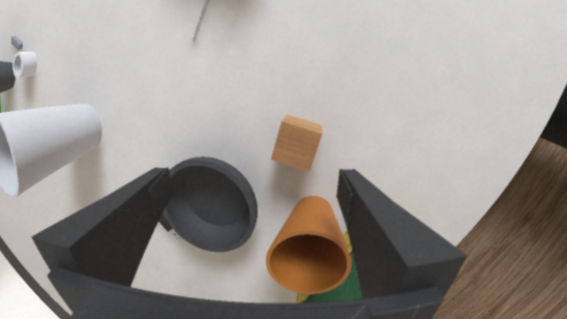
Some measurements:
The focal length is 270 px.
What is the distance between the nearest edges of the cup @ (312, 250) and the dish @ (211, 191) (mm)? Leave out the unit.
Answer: 22
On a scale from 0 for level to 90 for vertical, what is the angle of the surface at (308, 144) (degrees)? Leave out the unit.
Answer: 0
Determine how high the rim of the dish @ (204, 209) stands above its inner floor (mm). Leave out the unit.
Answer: 23
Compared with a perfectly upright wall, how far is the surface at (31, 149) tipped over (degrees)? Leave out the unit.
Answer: 6
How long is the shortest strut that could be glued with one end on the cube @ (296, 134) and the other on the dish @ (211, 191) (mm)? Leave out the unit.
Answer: 30
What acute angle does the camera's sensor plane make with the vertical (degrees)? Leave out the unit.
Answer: 70
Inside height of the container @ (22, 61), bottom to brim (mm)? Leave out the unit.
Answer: 20
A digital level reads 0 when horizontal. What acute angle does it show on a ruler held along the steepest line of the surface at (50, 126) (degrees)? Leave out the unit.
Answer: 84
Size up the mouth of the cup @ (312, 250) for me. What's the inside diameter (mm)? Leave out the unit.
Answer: 49
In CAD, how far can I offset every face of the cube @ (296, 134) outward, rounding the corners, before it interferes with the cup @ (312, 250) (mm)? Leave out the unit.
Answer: 27
